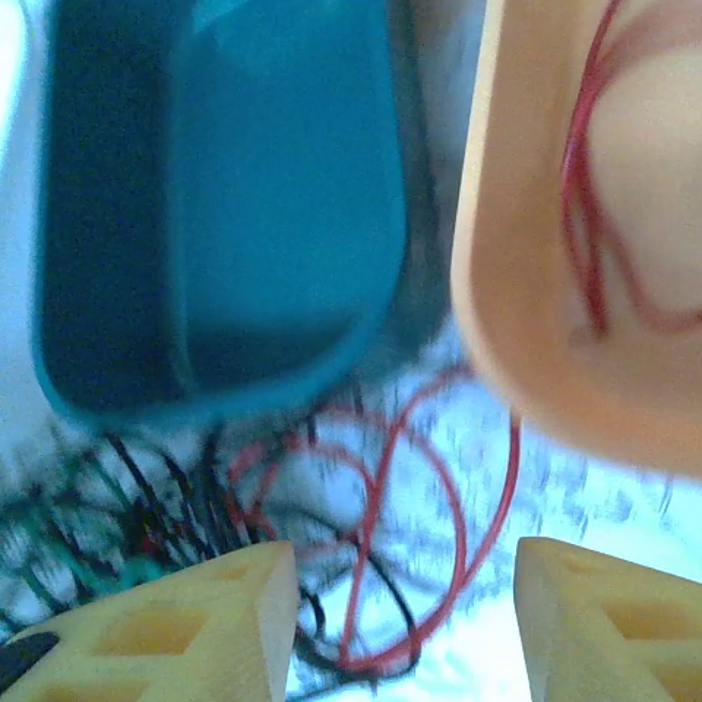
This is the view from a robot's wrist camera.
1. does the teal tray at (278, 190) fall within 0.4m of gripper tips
yes
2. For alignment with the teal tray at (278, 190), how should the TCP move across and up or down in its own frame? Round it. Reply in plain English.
You'd move 0.06m left and 0.03m up.
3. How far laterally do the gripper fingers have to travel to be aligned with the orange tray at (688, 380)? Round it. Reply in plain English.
0.09m right, roughly.
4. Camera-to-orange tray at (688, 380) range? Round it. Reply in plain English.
Its depth is about 0.18m.
